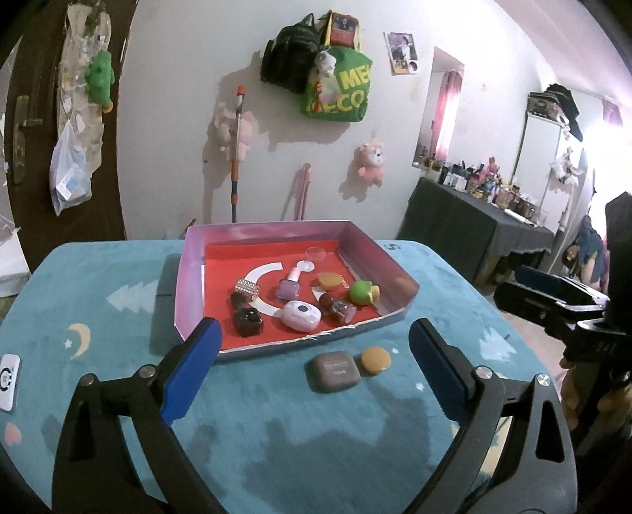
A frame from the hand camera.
(1) The green toy @ x=363, y=293 is how far from the camera? No need to be exact.
Solution: about 36 centimeters
(2) What width must the gripper clear to close on the green toy @ x=363, y=293? No need to be exact.
Solution: about 5 centimeters
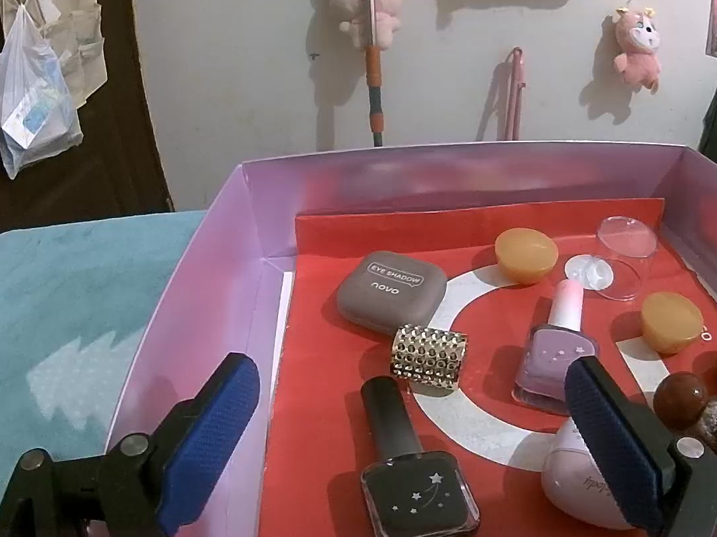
(3) The black nail polish bottle is how far from the camera? No need to be exact.
Solution: about 11 centimeters
(4) What width must the gripper clear to close on the studded gold cylinder? No need to be exact.
Solution: about 3 centimeters
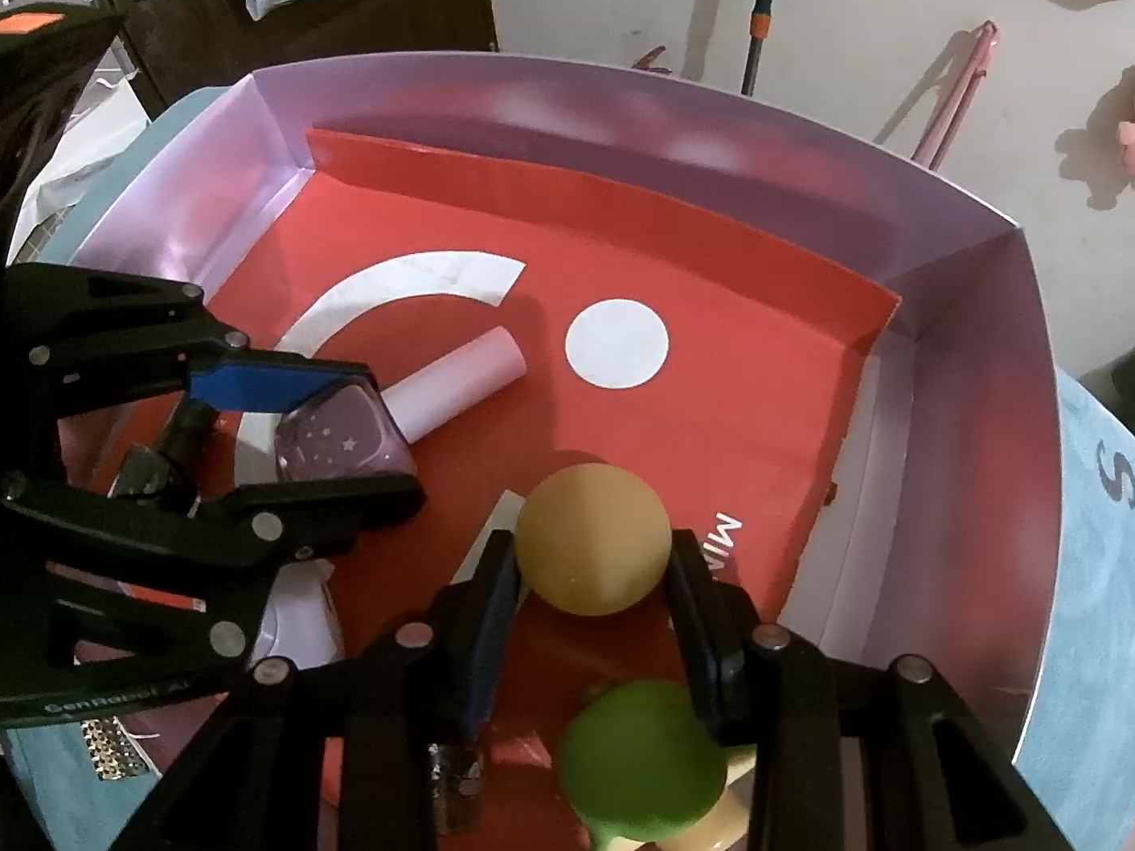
(5) The tan ball is how far from the camera? No need to be exact.
Solution: about 11 centimeters
(6) What width must the gripper clear to close on the tan ball? No need to be exact.
Solution: about 4 centimeters
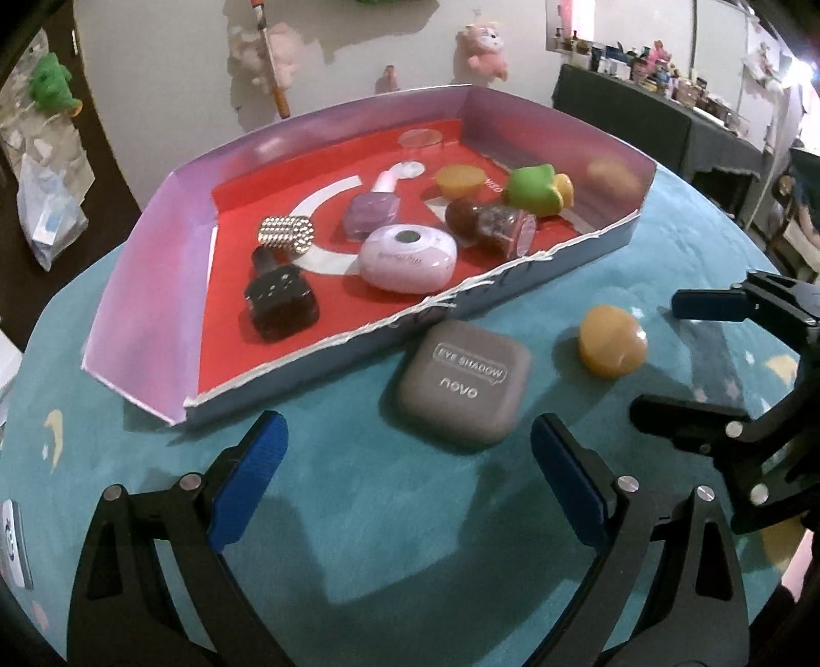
(7) The grey eye shadow case is how far from the camera? No need to be exact.
Solution: about 12 centimeters
(8) What width must the gripper clear to close on the grey eye shadow case? No need to be exact.
Solution: about 5 centimeters
